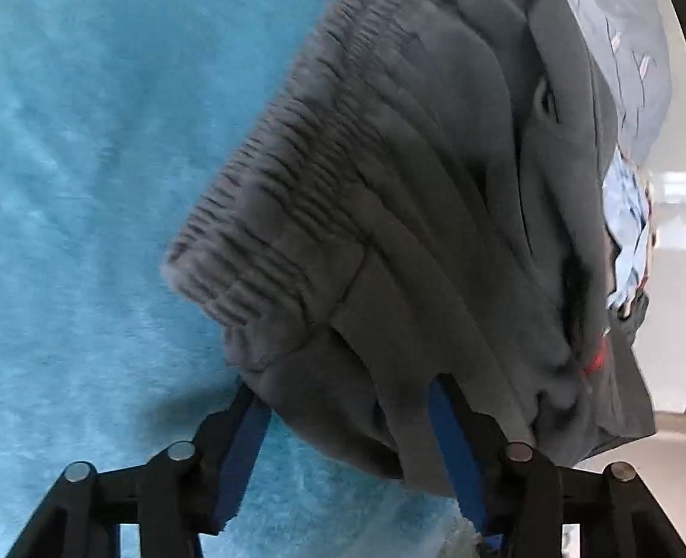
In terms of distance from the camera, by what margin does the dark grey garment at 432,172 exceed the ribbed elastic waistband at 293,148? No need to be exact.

2 cm

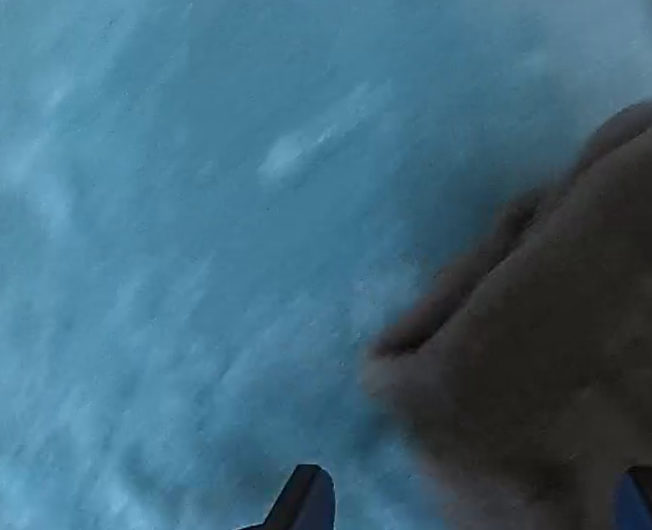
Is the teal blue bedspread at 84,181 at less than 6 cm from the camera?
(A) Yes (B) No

B

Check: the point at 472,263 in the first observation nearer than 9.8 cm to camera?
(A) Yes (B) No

B

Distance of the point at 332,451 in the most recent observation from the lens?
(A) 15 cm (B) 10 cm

A

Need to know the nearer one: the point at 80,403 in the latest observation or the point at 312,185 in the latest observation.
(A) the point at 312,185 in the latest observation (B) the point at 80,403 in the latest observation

B

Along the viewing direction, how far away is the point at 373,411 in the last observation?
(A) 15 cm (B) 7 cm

A

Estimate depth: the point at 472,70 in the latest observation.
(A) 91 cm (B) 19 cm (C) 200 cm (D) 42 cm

B

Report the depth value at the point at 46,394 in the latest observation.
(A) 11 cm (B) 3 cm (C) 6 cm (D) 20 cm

A

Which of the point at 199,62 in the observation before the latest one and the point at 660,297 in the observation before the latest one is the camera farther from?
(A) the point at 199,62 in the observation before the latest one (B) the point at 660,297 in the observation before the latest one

B

